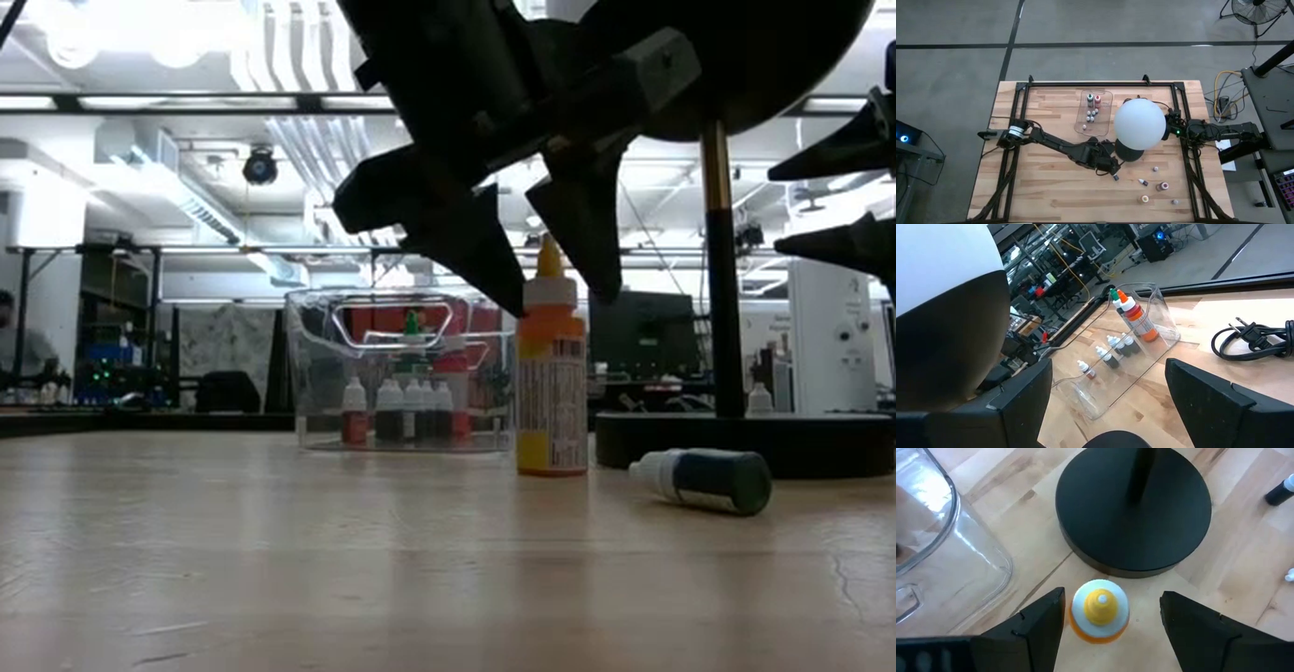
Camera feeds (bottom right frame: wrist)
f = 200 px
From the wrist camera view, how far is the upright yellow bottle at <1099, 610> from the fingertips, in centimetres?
2.7 cm in a straight line.
